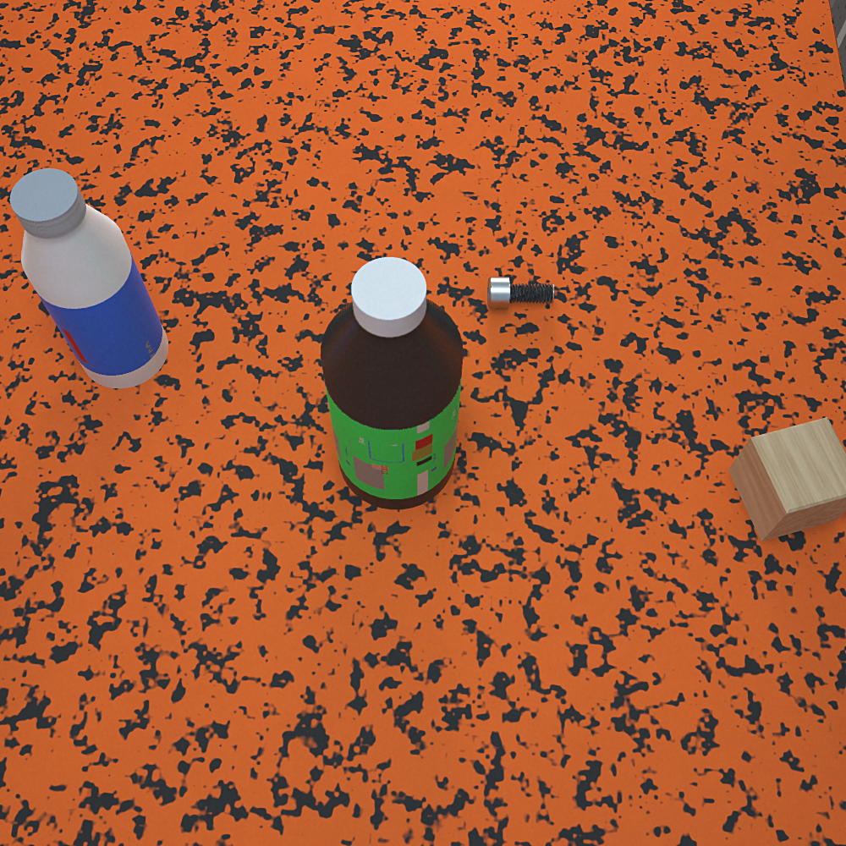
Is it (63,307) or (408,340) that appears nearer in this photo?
(408,340)

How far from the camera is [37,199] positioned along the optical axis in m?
0.443

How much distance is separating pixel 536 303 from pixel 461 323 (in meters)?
0.045

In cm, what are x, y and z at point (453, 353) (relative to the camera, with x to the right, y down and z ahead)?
(1.3, -3.0, 42.9)

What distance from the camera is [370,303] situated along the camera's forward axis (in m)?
0.391

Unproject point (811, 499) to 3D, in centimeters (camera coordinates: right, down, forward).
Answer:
(18.9, 3.7, 48.1)

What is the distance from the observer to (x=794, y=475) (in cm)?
48.7

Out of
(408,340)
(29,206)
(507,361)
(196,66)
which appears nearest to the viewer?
(408,340)

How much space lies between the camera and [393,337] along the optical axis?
40.3 cm

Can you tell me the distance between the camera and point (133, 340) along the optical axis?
52.2cm

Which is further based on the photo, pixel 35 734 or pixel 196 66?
pixel 196 66

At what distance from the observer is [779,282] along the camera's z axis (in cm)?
58.9

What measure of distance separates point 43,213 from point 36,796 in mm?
267

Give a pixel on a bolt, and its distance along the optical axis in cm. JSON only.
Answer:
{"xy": [516, 293], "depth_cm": 56.9}

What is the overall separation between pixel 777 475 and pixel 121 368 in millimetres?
347

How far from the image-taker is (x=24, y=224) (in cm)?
44.3

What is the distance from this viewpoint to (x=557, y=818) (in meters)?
0.455

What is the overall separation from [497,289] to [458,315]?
0.029m
